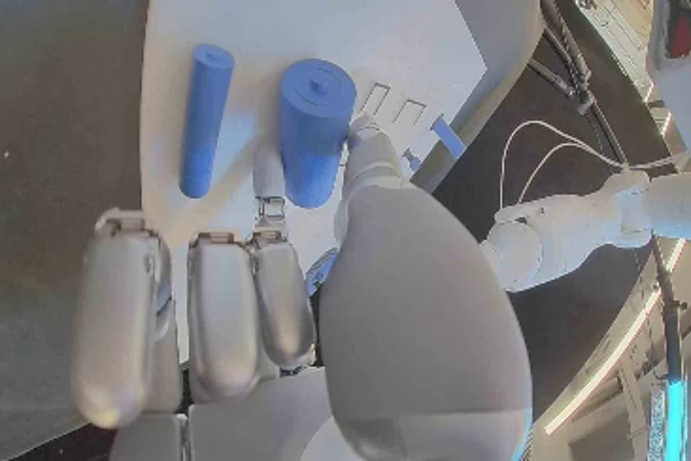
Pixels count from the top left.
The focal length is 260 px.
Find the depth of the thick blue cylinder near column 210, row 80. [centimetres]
7.0 cm
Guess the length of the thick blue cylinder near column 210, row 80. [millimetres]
48 mm
